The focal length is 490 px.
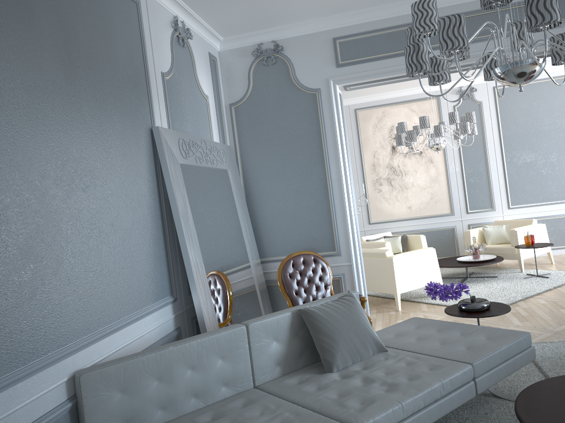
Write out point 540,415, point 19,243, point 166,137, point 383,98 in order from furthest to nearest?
point 383,98 → point 166,137 → point 540,415 → point 19,243

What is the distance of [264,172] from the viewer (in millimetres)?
4305

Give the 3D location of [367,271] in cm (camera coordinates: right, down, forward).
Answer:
(94, 76, 540)

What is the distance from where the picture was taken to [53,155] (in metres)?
2.02

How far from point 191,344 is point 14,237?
0.89m

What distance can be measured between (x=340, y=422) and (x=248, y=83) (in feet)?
10.2

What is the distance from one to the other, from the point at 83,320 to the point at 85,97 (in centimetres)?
102

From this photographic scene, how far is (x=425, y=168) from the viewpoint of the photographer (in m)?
7.51

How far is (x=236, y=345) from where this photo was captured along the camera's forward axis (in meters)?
2.36

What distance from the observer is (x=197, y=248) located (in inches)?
119

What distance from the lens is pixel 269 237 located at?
170 inches

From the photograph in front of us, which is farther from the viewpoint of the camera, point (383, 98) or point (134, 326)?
point (383, 98)

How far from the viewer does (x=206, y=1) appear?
349cm

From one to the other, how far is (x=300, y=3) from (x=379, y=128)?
4173mm

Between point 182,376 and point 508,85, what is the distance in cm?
201

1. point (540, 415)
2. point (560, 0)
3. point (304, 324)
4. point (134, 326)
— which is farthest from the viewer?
point (560, 0)

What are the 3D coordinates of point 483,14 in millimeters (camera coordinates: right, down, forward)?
(1592, -1502, 3883)

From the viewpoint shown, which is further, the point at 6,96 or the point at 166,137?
the point at 166,137

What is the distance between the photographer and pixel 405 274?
16.8 ft

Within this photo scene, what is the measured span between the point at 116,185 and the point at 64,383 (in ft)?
3.15

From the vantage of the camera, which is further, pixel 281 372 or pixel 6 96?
pixel 281 372

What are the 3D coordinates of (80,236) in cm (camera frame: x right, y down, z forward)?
(-88, 14, 213)

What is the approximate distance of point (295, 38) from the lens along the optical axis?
421 centimetres
